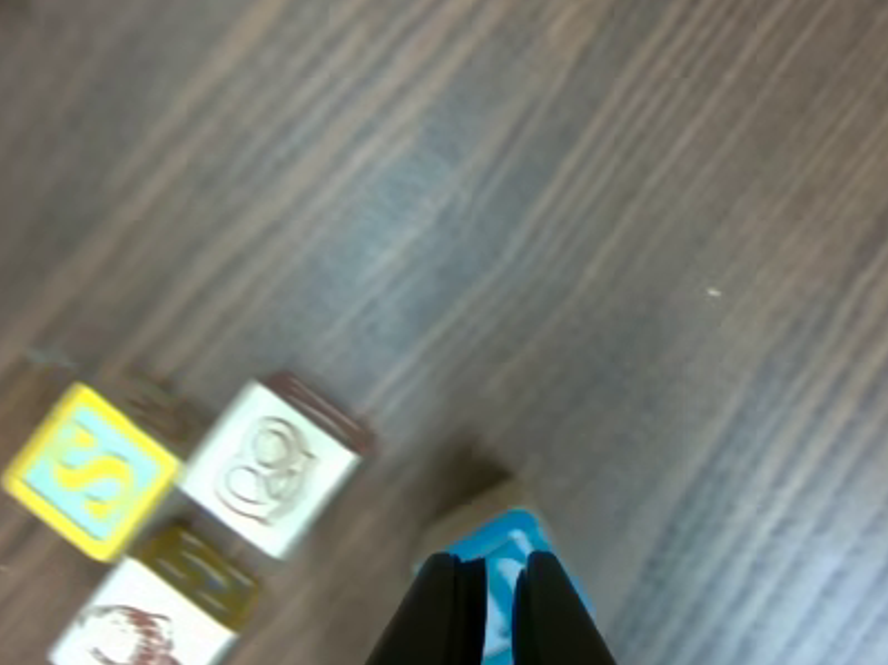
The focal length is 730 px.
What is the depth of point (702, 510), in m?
0.192
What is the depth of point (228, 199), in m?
0.189
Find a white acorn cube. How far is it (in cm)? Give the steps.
Location: (272, 465)
Edge pixels: (225, 522), (323, 398)
Span in the image = √((323 − 225)² + (522 − 398)²) = 158 px
Physical span ≈ 3.8 cm
Distance = focal length × physical span ÷ span in the image = 730 × 3.8 ÷ 158 = 17.6 cm
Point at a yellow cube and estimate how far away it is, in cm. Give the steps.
Location: (94, 472)
Edge pixels: (38, 432), (145, 515)
Span in the image = √((145 − 38)² + (515 − 432)²) = 135 px
Physical span ≈ 3.0 cm
Distance = focal length × physical span ÷ span in the image = 730 × 3.0 ÷ 135 = 16.2 cm
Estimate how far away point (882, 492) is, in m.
0.192
